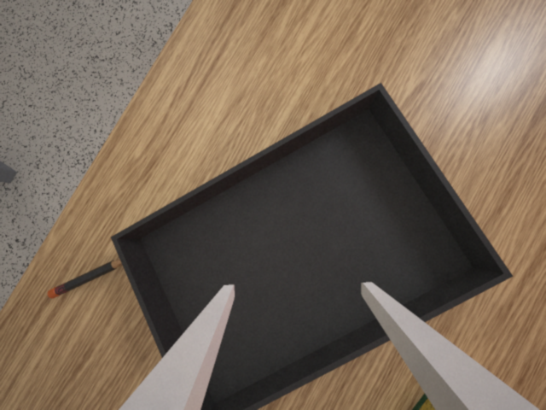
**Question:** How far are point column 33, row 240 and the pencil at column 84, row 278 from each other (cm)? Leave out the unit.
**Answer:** 112.1

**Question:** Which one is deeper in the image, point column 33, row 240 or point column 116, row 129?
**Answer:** point column 33, row 240

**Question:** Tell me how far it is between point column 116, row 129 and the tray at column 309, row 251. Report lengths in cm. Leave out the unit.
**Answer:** 26.7

